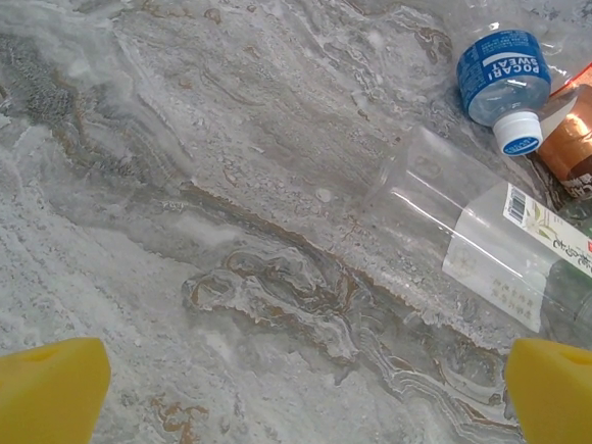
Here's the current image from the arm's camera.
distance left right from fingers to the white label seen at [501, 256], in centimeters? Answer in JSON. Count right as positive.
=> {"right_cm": 14.2}
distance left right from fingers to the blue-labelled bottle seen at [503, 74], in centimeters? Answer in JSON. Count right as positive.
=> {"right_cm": 14.7}
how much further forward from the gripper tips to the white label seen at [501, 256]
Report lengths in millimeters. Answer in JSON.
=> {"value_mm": 180}
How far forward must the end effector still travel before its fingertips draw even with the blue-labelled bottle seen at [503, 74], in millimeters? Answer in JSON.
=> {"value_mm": 244}
